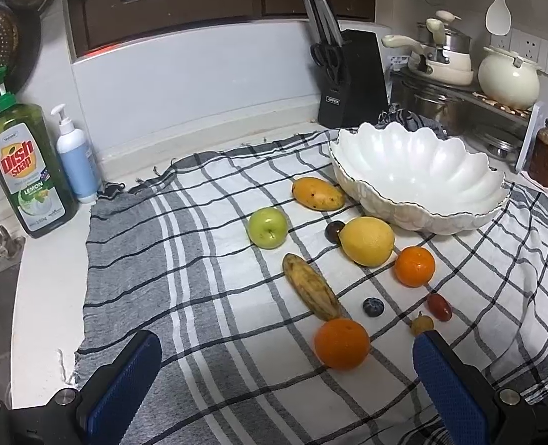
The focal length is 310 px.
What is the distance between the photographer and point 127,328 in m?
0.285

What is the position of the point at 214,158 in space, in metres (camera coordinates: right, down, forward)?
(-0.111, -0.121, 0.562)

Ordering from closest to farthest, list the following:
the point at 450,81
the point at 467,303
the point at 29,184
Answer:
the point at 467,303
the point at 29,184
the point at 450,81

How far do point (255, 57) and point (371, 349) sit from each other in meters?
0.585

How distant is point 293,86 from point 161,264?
0.513m

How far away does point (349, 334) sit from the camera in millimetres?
234

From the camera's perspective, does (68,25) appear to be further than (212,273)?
Yes

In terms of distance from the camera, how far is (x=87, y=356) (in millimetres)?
254

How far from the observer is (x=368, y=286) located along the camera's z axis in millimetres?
319

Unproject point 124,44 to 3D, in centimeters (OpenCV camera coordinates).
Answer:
(-28.2, -33.8, 45.6)

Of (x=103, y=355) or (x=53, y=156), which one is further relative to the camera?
(x=53, y=156)

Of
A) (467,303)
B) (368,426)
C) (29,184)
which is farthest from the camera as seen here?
(29,184)

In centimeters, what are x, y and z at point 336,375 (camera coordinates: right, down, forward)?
(5.4, 13.3, 24.0)

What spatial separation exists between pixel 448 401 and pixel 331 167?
491mm

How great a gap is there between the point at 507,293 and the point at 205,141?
23.50 inches

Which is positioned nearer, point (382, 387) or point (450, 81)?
point (382, 387)

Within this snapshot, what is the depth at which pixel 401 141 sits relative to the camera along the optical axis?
1.700 feet

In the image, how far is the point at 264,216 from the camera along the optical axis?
0.355 m

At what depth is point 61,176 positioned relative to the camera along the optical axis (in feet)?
1.397

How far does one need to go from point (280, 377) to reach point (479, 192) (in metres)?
0.412

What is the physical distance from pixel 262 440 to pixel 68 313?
0.896 feet

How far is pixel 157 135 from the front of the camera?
22.49 inches

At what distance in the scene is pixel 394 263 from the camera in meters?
0.342
